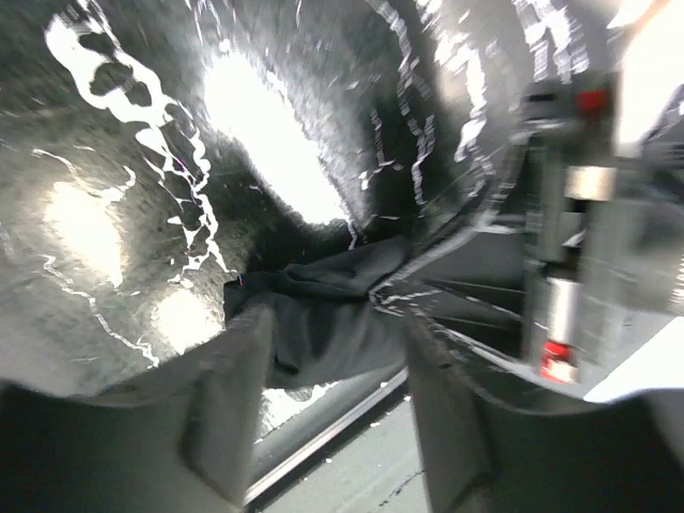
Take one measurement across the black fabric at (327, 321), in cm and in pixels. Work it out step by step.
Physical size ≈ 5.5 cm
Opposite edges: (313, 263), (341, 378)
Size in the image = sqrt((341 - 313)^2 + (378 - 263)^2) = 118 px
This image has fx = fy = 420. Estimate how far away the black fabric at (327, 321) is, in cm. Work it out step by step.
Distance from the camera = focal length * physical size / size in the image = 420 * 5.5 / 118 = 19.6 cm
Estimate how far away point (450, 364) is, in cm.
9.1
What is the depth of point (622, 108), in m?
0.10
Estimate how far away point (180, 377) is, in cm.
7.9
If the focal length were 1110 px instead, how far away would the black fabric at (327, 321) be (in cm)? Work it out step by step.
Distance from the camera = focal length * physical size / size in the image = 1110 * 5.5 / 118 = 51.7 cm
